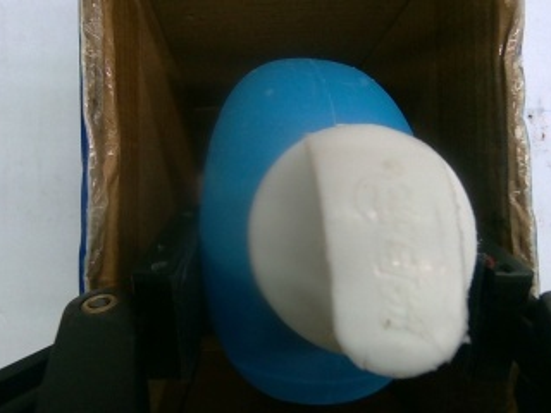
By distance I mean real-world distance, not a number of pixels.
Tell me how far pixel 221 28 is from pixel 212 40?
0.010m

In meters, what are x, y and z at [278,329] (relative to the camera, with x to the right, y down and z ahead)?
(0.001, 0.025, 0.077)

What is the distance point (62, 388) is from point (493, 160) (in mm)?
98

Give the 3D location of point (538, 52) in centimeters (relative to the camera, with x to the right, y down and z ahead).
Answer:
(19.3, -11.3, 27.1)

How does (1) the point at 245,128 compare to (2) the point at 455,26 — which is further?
(2) the point at 455,26

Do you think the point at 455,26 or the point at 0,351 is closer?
the point at 455,26

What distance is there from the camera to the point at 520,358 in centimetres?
7.1

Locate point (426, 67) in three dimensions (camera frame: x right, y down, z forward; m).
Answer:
(0.049, -0.045, 0.121)

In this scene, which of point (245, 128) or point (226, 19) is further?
point (226, 19)

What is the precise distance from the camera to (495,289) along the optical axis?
2.76 inches

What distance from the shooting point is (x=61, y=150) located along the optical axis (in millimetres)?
244

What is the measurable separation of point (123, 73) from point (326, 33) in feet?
0.286

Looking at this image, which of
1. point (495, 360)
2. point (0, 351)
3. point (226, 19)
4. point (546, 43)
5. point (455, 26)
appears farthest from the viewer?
point (546, 43)

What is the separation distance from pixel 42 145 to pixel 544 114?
0.350m

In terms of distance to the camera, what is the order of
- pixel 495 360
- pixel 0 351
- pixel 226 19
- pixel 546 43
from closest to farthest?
pixel 495 360 → pixel 226 19 → pixel 0 351 → pixel 546 43

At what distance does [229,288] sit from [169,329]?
0.014 meters

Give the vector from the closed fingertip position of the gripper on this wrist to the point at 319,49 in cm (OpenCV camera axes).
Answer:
(0.9, -7.5, 4.6)

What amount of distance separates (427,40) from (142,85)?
0.091 metres

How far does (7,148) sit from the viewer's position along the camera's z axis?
24.3 centimetres

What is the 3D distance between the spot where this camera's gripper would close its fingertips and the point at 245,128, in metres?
0.043

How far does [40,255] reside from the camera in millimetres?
239

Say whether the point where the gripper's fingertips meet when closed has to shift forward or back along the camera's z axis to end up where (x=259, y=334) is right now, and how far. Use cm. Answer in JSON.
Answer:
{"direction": "back", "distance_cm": 3.5}

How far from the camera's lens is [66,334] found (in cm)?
6.0

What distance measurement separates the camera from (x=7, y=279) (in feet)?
0.779

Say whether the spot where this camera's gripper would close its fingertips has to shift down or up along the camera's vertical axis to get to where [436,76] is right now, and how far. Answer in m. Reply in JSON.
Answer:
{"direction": "up", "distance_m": 0.048}

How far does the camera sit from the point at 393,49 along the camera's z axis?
0.143m

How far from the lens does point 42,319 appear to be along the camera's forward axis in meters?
0.236
